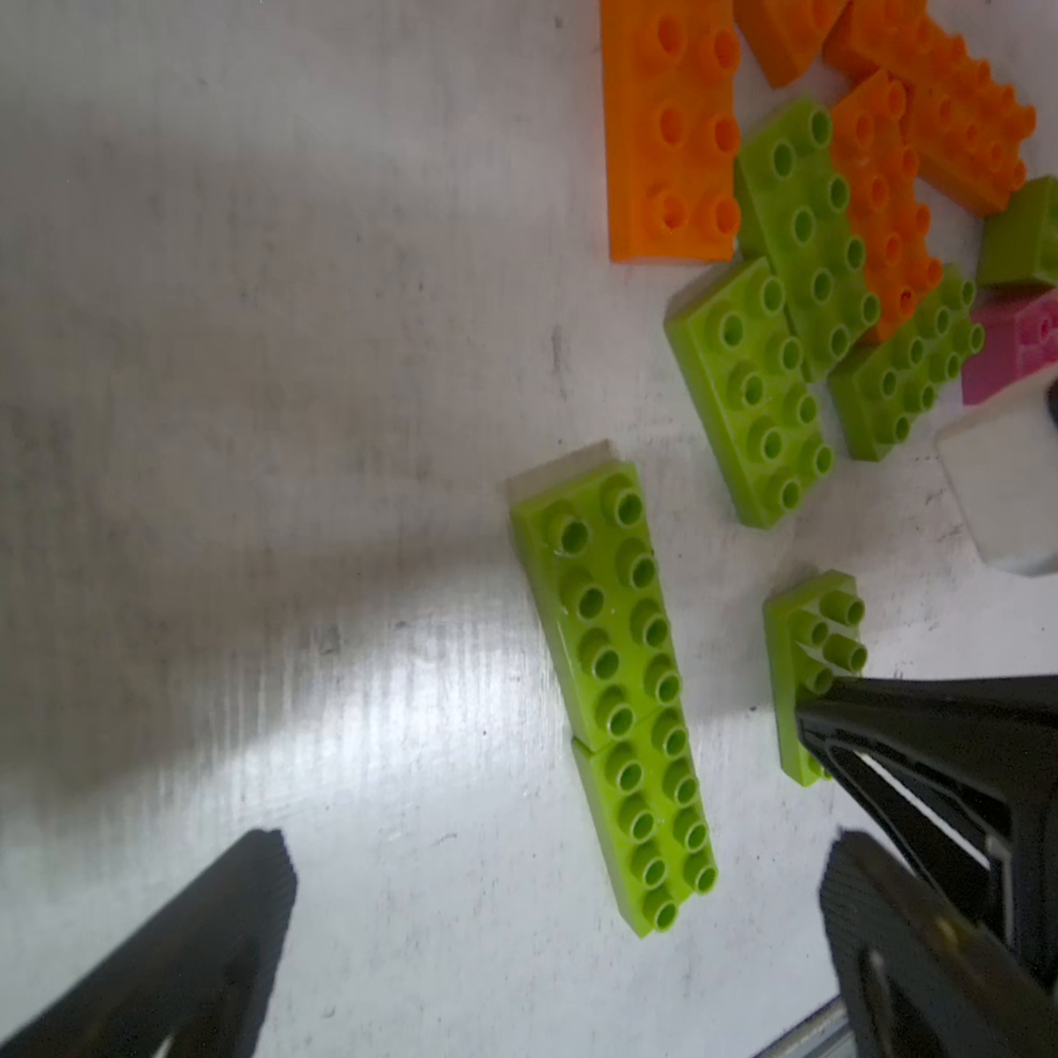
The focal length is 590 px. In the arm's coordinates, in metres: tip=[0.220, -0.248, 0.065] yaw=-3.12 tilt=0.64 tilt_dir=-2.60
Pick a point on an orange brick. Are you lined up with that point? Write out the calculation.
Orange brick: pixel (670, 41)
Where the gripper would land if lowered straight down: (437, 726)
Gap right in the picture ≈ 0.051 m
Gap up in the picture ≈ 0.140 m
Picture right, in the arm's axes = (cos(yaw), sin(yaw)) = (cos(-3.12), sin(-3.12)) = (-1.000, -0.022)
Picture up, in the arm's axes = (-sin(yaw), cos(yaw)) = (0.022, -1.000)
Move = gap right * picture right + gap up * picture up = 0.051 * (-1.000, -0.022) + 0.140 * (0.022, -1.000) = (-0.048, -0.141) m
Goal = tip + move = (0.220, -0.248) + (-0.048, -0.141) = (0.172, -0.389) m
Length of the move = sqrt((-0.048)^2 + (-0.141)^2) = 0.149 m
Lined up (within 0.02 m)? 0.149 >= 0.02, so no
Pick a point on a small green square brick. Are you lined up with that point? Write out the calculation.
Small green square brick: pixel (1034, 251)
Where the gripper would land if lowered straight down: (437, 726)
Gap right in the picture ≈ 0.211 m
Gap up in the picture ≈ 0.118 m
Picture right, in the arm's axes = (cos(yaw), sin(yaw)) = (cos(-3.12), sin(-3.12)) = (-1.000, -0.022)
Picture up, in the arm's axes = (-sin(yaw), cos(yaw)) = (0.022, -1.000)
Move = gap right * picture right + gap up * picture up = 0.211 * (-1.000, -0.022) + 0.118 * (0.022, -1.000) = (-0.208, -0.123) m
Goal = tip + move = (0.220, -0.248) + (-0.208, -0.123) = (0.012, -0.371) m
Length of the move = sqrt((-0.208)^2 + (-0.123)^2) = 0.242 m
Lined up (within 0.02 m)? 0.242 >= 0.02, so no
